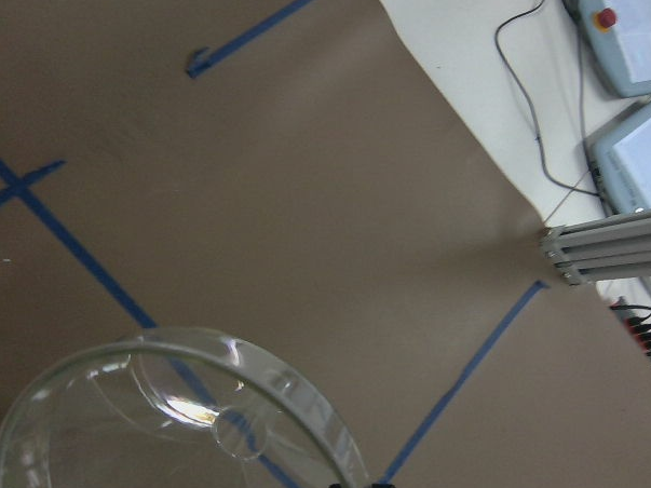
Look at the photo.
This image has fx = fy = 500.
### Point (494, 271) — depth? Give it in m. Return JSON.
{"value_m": 0.549}

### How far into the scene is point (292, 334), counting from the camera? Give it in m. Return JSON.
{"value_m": 0.460}

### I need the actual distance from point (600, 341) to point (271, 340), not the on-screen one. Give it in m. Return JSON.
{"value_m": 0.398}

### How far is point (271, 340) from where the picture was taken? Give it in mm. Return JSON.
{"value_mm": 453}

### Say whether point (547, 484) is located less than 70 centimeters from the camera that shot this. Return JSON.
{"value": true}

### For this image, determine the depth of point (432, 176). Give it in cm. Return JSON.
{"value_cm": 53.8}

